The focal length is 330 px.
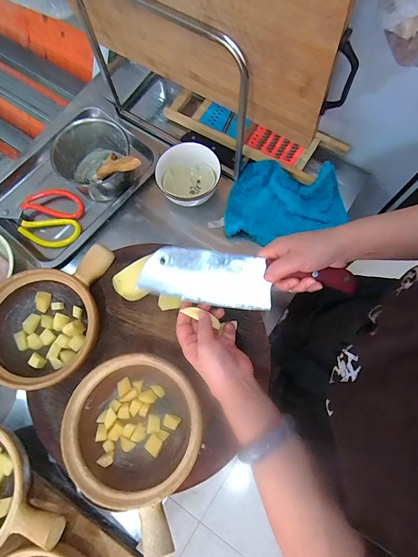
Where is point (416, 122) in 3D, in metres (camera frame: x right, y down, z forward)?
(0.324, -0.245, 0.509)

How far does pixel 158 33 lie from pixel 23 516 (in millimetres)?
653

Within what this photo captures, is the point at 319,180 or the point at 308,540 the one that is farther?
the point at 319,180

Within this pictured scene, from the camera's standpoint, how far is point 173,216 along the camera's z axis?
0.688m

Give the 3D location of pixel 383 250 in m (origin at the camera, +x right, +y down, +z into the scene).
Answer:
(0.207, -0.033, 0.386)

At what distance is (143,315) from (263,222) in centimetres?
26.1

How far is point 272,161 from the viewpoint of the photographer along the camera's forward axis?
22.76 inches

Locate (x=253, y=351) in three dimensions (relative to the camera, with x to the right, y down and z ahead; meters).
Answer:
(0.067, 0.111, 0.496)

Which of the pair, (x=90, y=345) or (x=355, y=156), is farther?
(x=355, y=156)

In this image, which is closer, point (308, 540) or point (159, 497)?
point (308, 540)

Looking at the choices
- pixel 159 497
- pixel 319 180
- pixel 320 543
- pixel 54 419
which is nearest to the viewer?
pixel 320 543

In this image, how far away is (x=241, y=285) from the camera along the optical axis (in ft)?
1.402

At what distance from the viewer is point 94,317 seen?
47.5 centimetres

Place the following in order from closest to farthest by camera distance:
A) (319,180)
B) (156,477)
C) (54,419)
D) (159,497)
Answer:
(159,497)
(156,477)
(54,419)
(319,180)

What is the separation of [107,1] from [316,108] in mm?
328

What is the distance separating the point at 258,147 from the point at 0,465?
657 mm

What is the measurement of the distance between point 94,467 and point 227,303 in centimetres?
27.6

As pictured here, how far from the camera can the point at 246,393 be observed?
369 millimetres

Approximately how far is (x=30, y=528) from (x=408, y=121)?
0.774m

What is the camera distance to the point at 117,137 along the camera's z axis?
23.68 inches

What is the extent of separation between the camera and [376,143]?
0.571m

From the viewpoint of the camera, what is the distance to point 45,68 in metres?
0.936

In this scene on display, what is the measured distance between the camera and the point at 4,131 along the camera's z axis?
116.3 cm
